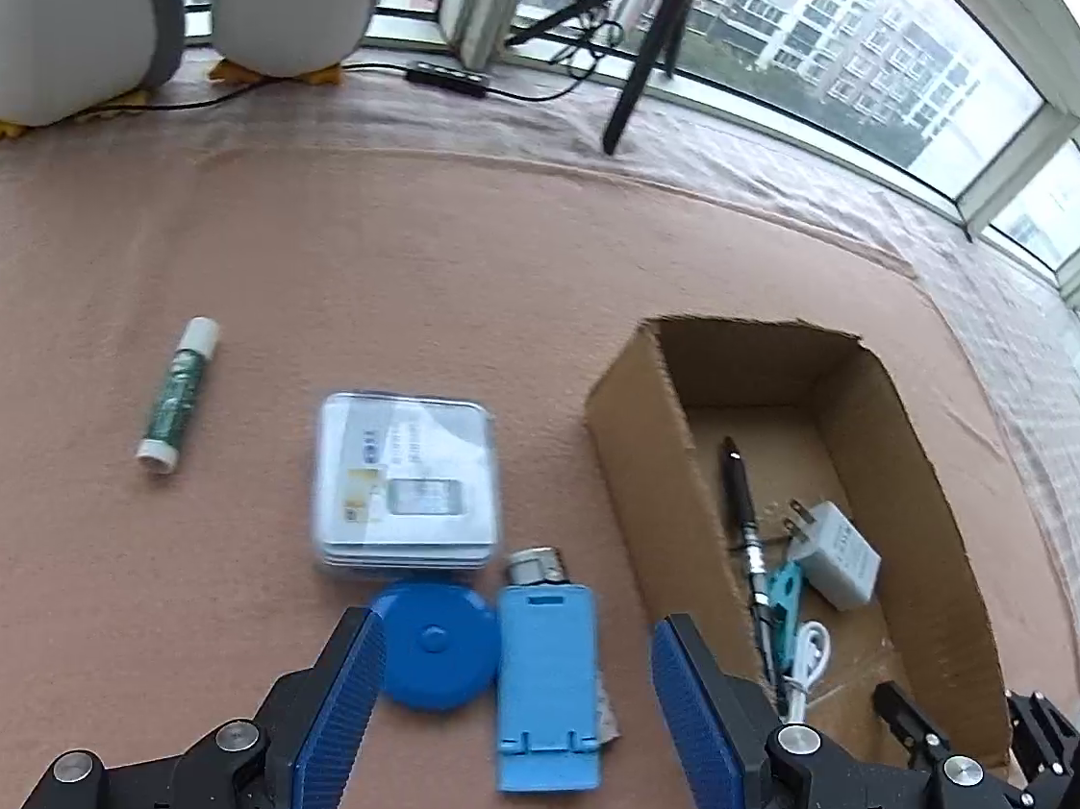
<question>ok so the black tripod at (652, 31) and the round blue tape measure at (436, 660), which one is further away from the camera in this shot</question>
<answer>black tripod</answer>
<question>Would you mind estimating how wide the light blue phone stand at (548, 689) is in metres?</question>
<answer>0.036</answer>
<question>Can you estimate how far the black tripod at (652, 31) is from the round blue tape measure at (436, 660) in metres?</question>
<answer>0.459</answer>
